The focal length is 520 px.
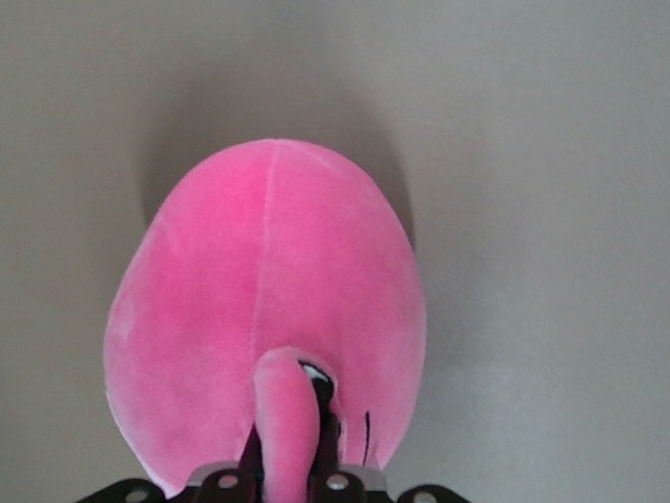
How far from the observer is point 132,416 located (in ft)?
0.63

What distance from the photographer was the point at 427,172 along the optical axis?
10.54 inches

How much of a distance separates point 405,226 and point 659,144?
0.12 meters

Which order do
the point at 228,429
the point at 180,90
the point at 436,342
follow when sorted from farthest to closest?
the point at 436,342 → the point at 180,90 → the point at 228,429

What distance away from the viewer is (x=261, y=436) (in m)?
0.14

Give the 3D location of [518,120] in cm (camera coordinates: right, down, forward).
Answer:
(8.7, -6.2, 25.1)

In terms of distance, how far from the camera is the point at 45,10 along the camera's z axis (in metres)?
0.27

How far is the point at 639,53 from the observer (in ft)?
0.76

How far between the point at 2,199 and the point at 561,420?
14.41 inches

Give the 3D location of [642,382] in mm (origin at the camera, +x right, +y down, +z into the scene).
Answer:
(170, 73, 286)

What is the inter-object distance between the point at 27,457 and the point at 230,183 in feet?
1.10

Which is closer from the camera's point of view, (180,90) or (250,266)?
(250,266)

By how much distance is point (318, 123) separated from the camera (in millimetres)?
269

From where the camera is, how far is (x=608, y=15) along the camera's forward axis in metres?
0.23

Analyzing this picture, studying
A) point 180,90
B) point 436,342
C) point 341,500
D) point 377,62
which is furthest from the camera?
point 436,342

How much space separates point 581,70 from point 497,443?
0.705 ft

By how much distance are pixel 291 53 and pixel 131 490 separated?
8.36 inches

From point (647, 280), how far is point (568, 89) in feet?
0.35

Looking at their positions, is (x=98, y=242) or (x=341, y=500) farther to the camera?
(x=98, y=242)

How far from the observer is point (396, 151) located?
10.50 inches

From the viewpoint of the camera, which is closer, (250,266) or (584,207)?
(250,266)

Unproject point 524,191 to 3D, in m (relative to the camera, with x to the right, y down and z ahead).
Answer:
(0.094, -0.030, 0.262)

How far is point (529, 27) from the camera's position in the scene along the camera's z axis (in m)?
0.24
